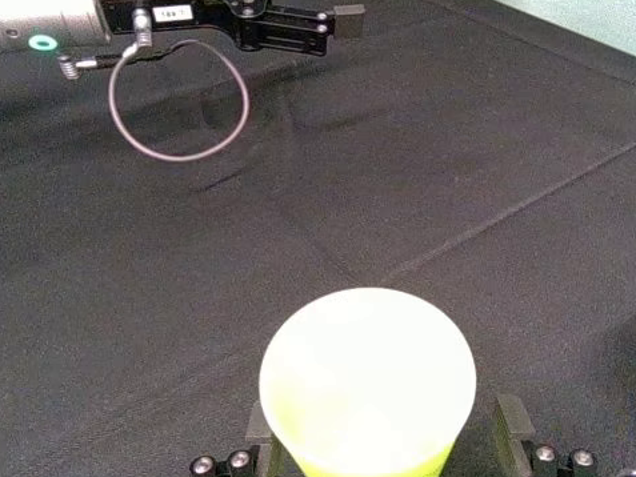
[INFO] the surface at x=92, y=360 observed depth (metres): 0.272
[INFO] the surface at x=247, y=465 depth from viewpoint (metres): 0.149
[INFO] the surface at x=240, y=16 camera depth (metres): 0.297
